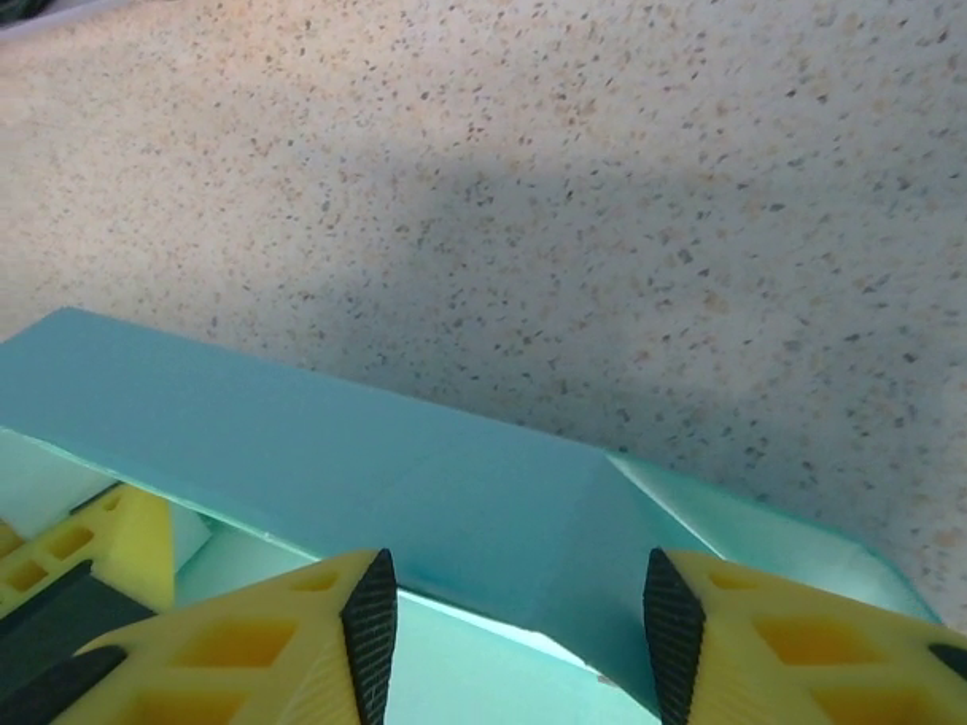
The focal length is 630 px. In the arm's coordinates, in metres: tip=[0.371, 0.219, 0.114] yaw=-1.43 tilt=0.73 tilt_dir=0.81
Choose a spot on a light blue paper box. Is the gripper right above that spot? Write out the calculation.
Light blue paper box: at (514, 525)
Going straight down, the gripper lands at: (522, 579)
Gap right in the picture ≈ -0.005 m
Gap up in the picture ≈ 0.007 m
Picture right, in the arm's axes = (cos(yaw), sin(yaw)) = (cos(-1.43), sin(-1.43)) = (0.140, -0.990)
Picture up, in the arm's axes = (-sin(yaw), cos(yaw)) = (0.990, 0.140)
Move = gap right × picture right + gap up × picture up = -0.005 × (0.140, -0.990) + 0.007 × (0.990, 0.140) = (0.006, 0.006) m
Goal = tip + move = (0.371, 0.219) + (0.006, 0.006) = (0.377, 0.225) m
Length of the move = √(0.006² + 0.006²) = 0.008 m
Lined up (within 0.02 m)? 0.008 < 0.02, so yes
